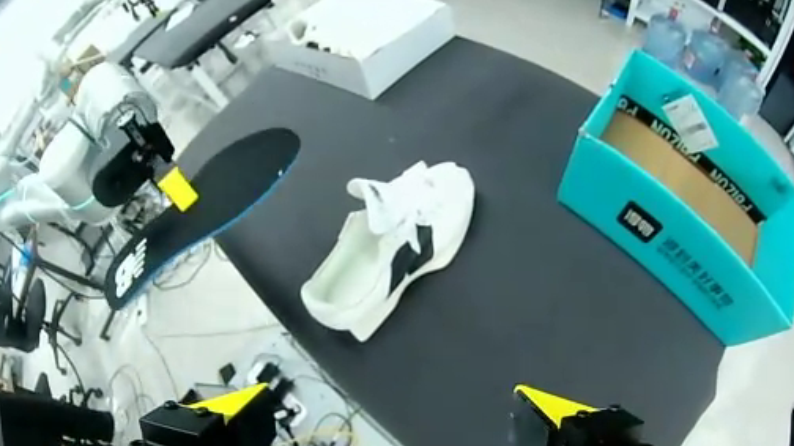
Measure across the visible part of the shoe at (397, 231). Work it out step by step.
True span ≈ 24.6 cm
Edges: (351, 335), (427, 164)
Span in pixels = √((427 - 351)² + (335 - 164)²) = 187 px
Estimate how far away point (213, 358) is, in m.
1.355
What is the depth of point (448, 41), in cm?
63.6
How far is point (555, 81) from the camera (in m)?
0.543
